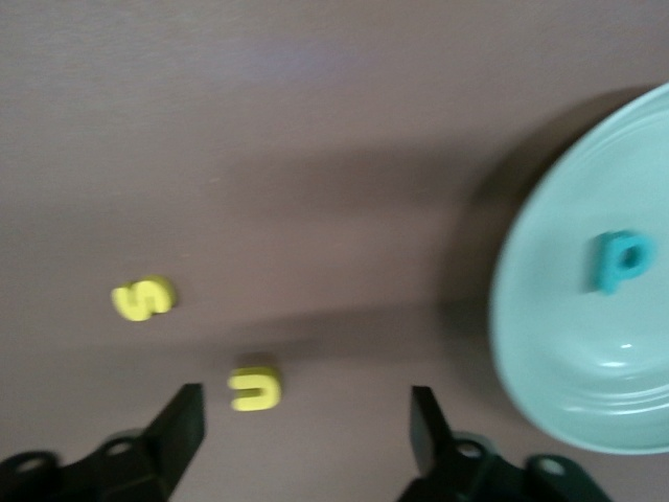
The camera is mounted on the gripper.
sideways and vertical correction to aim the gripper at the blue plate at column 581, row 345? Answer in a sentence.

Translate 146 mm right and 2 mm up.

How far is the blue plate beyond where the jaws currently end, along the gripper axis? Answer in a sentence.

It's 56 mm.

